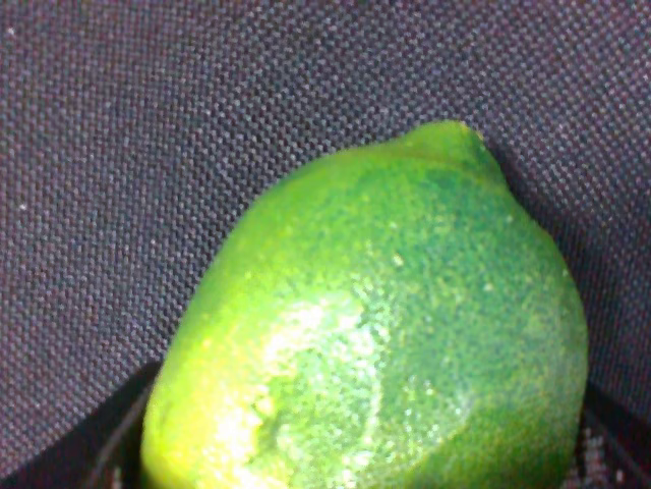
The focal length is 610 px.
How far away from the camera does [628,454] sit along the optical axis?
0.10 metres

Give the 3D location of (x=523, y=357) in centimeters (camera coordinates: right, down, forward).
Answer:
(2.6, 1.4, 8.1)

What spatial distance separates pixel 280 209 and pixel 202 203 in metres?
0.04

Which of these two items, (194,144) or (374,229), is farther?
(194,144)

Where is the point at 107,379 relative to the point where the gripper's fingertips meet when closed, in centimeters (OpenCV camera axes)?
(-5.1, -0.3, 1.2)

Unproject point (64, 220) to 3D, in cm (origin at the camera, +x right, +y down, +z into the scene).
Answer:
(-5.3, -0.6, 12.6)

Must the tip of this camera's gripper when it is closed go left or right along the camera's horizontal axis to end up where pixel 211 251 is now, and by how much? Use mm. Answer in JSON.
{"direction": "left", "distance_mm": 28}

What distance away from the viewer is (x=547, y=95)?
0.13 meters

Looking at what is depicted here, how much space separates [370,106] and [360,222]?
0.165ft

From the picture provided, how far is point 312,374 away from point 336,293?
0.01 m

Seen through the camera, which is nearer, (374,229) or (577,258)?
(374,229)

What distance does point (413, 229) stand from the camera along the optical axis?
0.08m

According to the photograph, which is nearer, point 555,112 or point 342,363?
point 342,363

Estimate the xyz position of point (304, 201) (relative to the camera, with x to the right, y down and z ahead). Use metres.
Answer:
(-0.003, -0.007, 0.086)

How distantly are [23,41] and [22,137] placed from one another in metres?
0.02

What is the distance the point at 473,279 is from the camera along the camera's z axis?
3.17 inches

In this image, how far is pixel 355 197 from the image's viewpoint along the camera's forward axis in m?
0.08

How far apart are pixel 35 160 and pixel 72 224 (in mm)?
14

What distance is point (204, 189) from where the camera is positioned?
0.13 metres

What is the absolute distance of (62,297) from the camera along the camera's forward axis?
0.422 ft

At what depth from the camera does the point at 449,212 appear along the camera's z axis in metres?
0.08

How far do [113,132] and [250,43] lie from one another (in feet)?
0.11

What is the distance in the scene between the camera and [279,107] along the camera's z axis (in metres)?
0.12

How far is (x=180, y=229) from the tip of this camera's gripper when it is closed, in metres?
0.05
